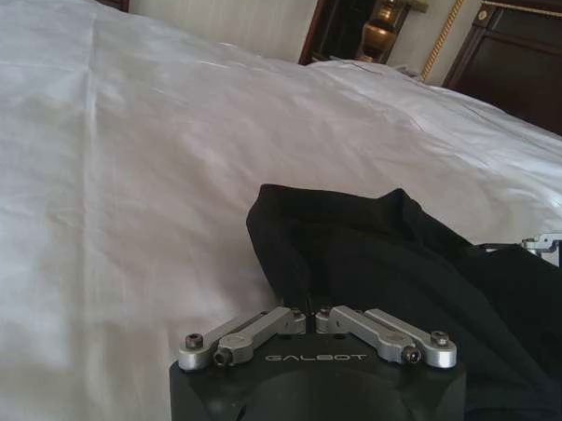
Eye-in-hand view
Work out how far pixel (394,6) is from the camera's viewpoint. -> 222 cm
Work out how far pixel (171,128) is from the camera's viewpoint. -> 43 cm
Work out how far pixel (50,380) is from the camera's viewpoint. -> 15 cm
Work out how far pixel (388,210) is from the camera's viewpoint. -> 33 cm
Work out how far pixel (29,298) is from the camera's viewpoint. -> 18 cm
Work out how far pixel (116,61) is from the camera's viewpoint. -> 58 cm
